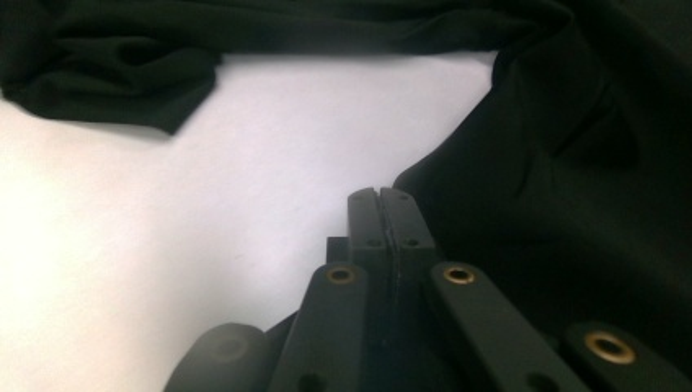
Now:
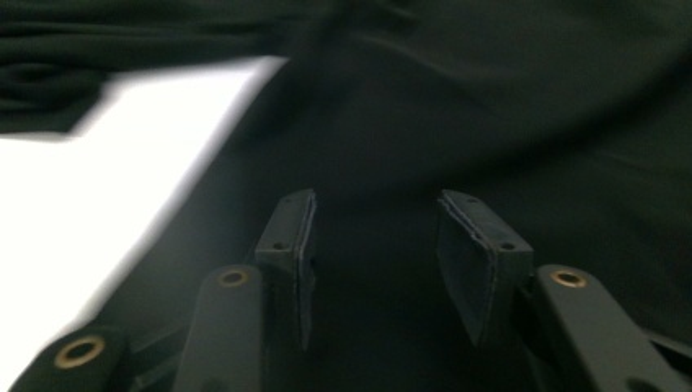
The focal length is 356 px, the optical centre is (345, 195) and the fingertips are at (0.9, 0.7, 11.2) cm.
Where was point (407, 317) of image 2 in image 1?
out of view
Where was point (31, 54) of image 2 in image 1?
[130, 24]
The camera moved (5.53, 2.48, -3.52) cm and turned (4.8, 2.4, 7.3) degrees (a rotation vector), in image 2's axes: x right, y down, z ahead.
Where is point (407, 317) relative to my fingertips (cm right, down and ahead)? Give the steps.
In image 1: out of view, so can't triangulate
Depth by eye ≈ 10.8 cm
Right of the camera = (x − centre x) × depth ÷ focal length = (407 − 345) × 10.8 ÷ 356 = 1.9 cm
Down from the camera = (y − centre y) × depth ÷ focal length = (317 − 195) × 10.8 ÷ 356 = 3.7 cm
From the fingertips = (right, down, depth) − fingertips = (1.9, 3.7, 10.8) − (0.9, 0.7, 11.2) = (1.0, 3.0, -0.4) cm
If I closed now, would that point be between the fingertips? no
